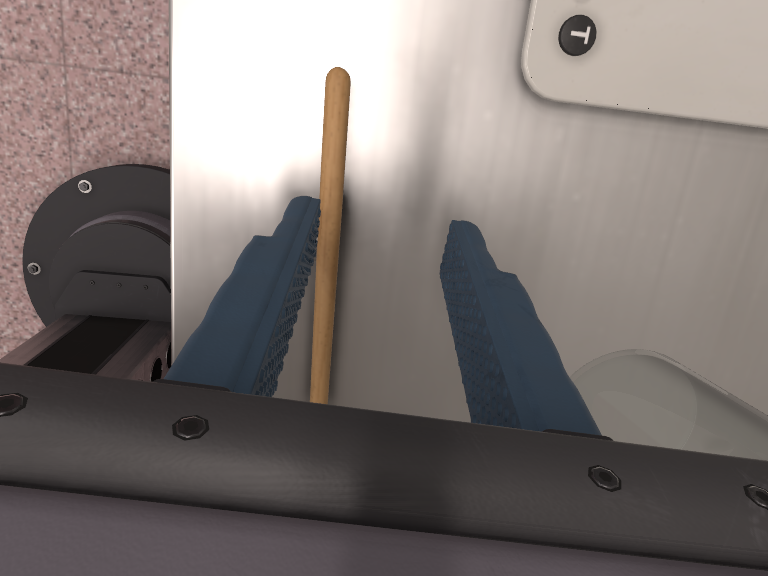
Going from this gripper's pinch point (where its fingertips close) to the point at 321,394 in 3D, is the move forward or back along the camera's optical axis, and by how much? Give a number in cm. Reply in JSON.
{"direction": "forward", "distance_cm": 9.8}

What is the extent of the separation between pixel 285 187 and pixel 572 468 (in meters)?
0.234

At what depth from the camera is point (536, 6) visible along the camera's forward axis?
245 millimetres

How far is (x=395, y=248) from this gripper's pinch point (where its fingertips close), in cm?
8.7

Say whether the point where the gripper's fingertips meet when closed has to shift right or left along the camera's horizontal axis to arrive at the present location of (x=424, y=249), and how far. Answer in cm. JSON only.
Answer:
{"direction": "right", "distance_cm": 2.4}

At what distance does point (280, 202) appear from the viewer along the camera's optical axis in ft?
0.925

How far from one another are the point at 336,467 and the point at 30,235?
49.25 inches

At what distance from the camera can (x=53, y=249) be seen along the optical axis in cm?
109.1

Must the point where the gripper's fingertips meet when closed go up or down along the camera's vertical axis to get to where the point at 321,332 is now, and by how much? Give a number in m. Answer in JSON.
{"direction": "down", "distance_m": 0.045}

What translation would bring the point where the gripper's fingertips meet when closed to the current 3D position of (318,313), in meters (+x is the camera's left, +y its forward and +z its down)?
(0.036, 0.083, 0.034)

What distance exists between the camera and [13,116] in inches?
41.38

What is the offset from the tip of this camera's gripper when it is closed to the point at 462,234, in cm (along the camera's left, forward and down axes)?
(-2.9, -1.8, 0.1)

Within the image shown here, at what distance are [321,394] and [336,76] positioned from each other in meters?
0.173

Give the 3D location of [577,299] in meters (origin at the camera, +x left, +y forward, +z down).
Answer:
(-0.116, 0.312, 0.007)

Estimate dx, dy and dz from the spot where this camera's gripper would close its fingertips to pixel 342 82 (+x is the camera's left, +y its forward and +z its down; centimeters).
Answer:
(2.0, 4.8, -8.0)

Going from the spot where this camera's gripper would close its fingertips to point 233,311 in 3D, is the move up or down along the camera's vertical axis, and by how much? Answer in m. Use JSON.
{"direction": "down", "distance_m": 0.025}

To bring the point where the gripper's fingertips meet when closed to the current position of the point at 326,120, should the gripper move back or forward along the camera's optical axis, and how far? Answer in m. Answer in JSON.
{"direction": "forward", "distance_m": 0.054}

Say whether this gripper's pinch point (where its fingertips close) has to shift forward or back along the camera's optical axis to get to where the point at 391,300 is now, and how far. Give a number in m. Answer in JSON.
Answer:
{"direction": "forward", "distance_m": 0.096}

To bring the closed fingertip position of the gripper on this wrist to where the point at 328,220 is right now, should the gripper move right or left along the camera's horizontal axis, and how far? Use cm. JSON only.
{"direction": "left", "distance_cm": 2.8}

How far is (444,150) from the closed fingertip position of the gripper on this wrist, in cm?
9.6
